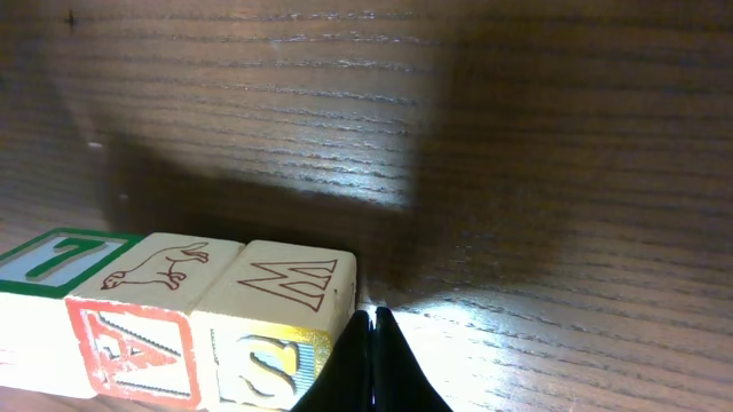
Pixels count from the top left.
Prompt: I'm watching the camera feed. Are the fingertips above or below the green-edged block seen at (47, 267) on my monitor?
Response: In the image, the fingertips are below the green-edged block seen at (47, 267).

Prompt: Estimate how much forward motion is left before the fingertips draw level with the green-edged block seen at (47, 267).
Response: For the fingertips to be even with the green-edged block seen at (47, 267), the arm must advance 7 mm.

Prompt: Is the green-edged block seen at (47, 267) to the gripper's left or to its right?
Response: Horizontally, the green-edged block seen at (47, 267) is offset from the gripper to the left.

